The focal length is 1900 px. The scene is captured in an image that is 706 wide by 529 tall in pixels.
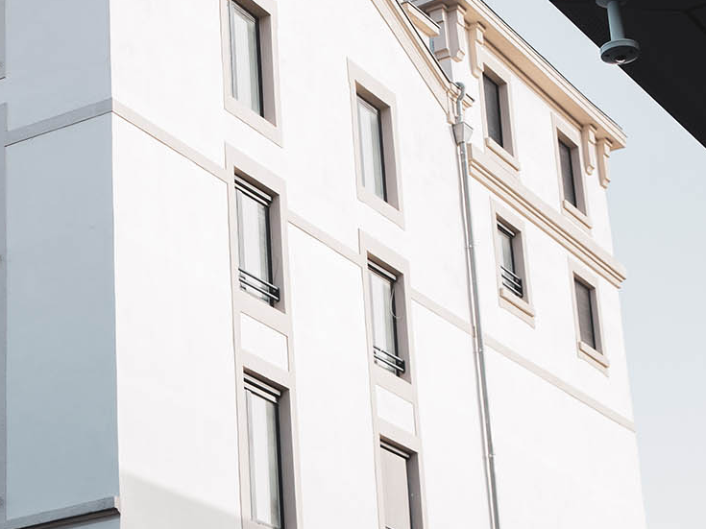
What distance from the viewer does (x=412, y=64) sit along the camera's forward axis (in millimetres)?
32955

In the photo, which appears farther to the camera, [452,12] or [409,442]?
[452,12]

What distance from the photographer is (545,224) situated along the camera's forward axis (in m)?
36.6

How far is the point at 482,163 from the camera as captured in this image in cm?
3423

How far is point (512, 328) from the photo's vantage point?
33.8m

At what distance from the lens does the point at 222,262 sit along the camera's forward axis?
25543mm

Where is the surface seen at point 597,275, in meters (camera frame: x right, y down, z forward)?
(4.86, 0.21, 38.51)

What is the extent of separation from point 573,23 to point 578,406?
24670 millimetres

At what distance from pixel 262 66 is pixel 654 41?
16890 millimetres

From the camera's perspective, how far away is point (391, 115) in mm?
31360

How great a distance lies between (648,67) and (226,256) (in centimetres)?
1414

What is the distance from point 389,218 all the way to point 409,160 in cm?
173

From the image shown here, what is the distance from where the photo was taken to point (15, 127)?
24517mm

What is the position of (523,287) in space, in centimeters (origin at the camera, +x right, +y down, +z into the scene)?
(309, 42, 3505)

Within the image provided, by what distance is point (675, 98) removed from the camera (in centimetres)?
1243

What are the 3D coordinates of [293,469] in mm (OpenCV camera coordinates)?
(-807, 2769, 25637)

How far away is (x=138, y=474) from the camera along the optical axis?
73.6ft

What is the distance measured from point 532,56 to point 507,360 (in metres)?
6.91

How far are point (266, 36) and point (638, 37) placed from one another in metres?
17.2
